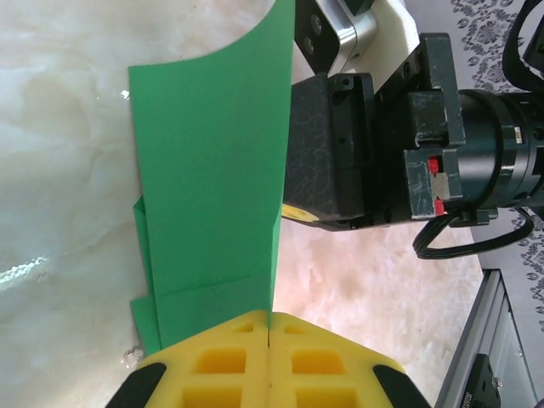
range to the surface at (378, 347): 0.250 metres
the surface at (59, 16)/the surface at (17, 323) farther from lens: the surface at (59, 16)
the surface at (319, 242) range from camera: 0.220 metres
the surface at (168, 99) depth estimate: 0.141 metres
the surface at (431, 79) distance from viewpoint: 0.101 metres
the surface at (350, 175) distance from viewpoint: 0.116 metres
